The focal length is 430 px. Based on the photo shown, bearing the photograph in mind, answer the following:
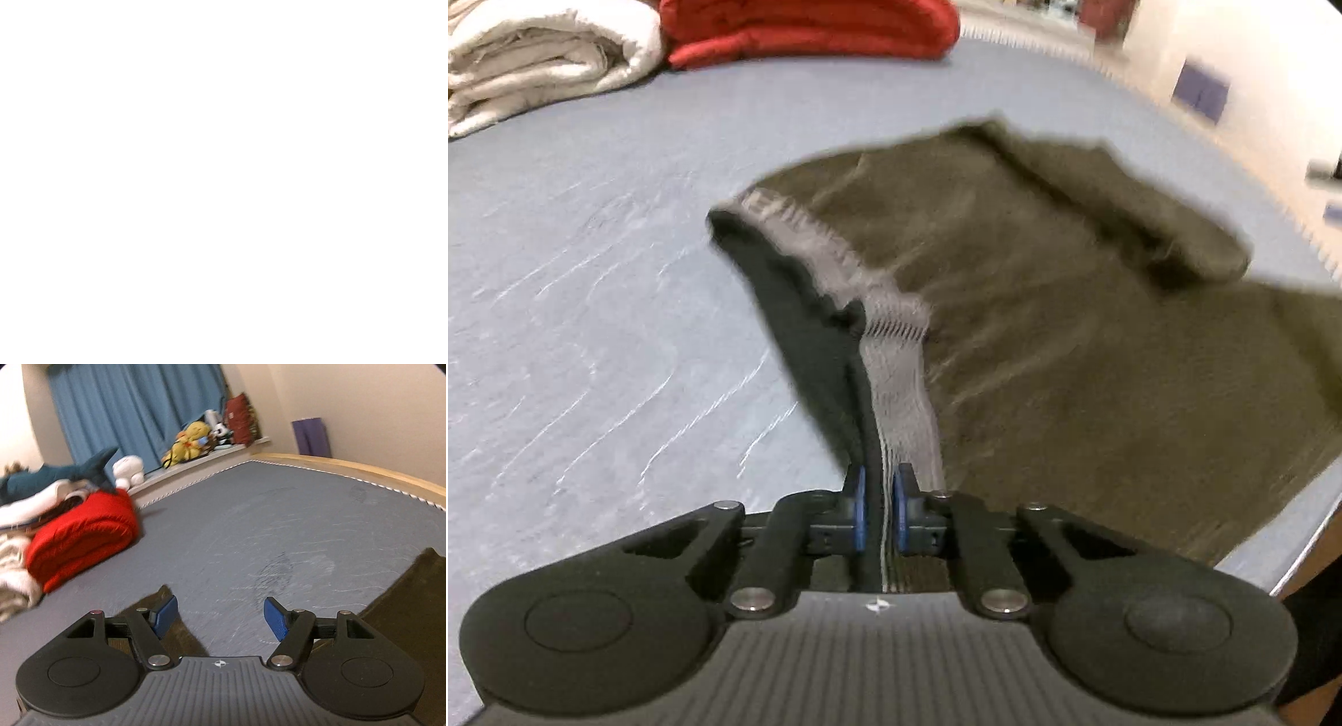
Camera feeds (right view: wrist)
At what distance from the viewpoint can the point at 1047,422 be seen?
22.1cm

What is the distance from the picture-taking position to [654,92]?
19.73 inches

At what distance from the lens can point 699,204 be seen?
0.301 meters

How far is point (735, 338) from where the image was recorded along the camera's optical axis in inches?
9.18

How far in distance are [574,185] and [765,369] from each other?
12.97 inches

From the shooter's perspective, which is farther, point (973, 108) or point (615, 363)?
point (973, 108)

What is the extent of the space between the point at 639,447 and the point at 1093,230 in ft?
1.279

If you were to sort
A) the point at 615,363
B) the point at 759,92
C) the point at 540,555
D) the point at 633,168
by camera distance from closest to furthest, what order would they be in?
the point at 540,555 < the point at 615,363 < the point at 633,168 < the point at 759,92

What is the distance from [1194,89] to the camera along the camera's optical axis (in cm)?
99.1

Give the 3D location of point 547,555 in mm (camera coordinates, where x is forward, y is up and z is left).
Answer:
(136, -91, 165)

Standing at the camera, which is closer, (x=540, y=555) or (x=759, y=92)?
(x=540, y=555)

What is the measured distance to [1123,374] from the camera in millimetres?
249

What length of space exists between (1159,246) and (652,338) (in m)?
0.386

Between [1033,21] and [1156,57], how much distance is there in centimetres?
59.8

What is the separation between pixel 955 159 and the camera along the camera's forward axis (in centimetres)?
40.3

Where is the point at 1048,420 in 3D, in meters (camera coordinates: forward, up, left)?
(0.222, -0.031, -0.084)

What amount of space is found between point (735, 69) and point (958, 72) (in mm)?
433

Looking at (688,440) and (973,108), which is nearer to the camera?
(688,440)

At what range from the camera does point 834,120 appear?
1.457 feet

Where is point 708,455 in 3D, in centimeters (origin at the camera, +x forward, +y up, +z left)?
(19.0, -4.4, 9.0)

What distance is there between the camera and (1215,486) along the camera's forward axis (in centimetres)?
21.4

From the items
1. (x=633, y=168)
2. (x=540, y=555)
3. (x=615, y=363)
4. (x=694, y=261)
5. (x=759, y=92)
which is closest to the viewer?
(x=540, y=555)

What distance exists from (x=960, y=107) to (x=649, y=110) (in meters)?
0.449
